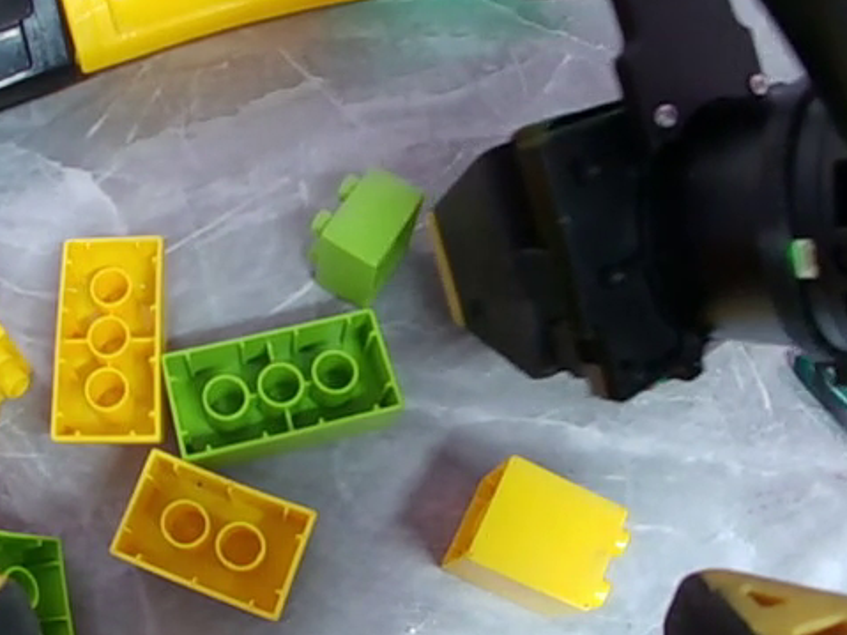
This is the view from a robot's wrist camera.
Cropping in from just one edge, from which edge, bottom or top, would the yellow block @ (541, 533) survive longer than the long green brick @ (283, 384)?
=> top
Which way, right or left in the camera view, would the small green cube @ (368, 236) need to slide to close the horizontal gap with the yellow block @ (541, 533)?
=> right
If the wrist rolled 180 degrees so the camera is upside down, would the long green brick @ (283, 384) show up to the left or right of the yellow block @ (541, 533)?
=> right
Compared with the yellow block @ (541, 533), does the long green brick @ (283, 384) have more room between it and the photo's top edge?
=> no
